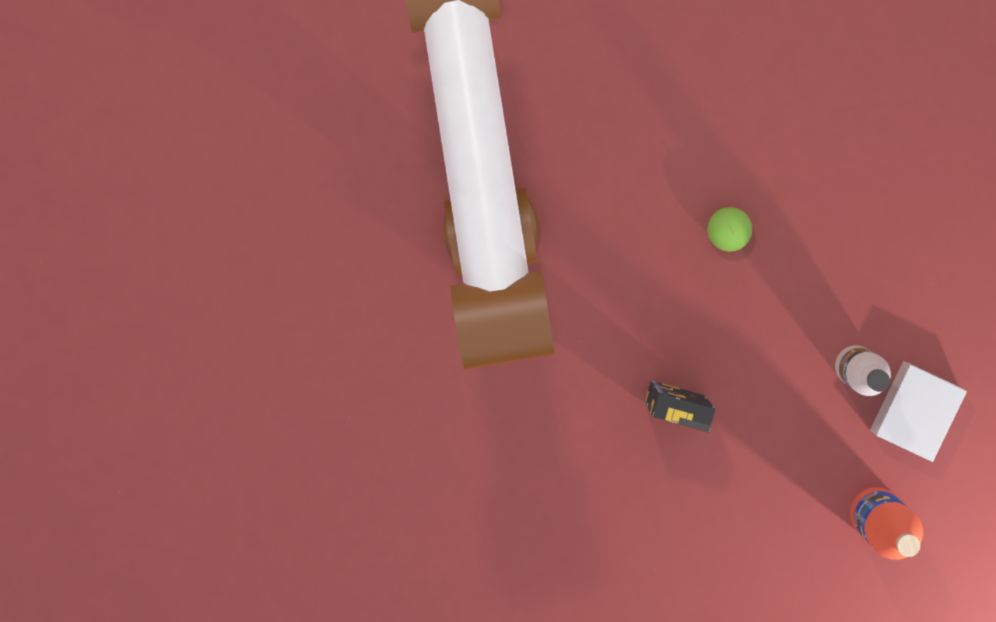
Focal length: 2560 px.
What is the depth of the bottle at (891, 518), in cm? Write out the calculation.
Real span ≈ 7.4 cm
Edge pixels: (868, 542), (906, 505)
Span in pixels = √((906 − 868)² + (542 − 505)²) = 53 px
Depth = focal length × real span ÷ span in pixels = 2560 × 7.4 ÷ 53 = 357.4 cm
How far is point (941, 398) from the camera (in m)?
3.680
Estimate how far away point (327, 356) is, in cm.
373.9
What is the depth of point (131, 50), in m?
3.708
